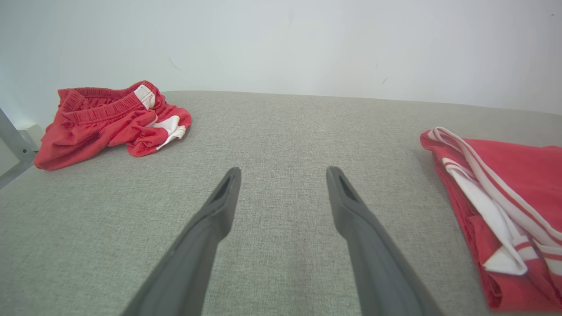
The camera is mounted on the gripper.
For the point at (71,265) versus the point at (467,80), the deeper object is the point at (467,80).
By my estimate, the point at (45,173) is 24.2 cm from the camera.
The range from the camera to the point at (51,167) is 24.4 cm.
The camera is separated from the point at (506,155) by 22.1 cm.
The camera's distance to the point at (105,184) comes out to 22.3 cm.
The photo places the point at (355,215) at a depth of 7.8 cm.
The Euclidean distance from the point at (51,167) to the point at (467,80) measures 89.9 cm.
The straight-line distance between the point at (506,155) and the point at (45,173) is 53.3 cm.
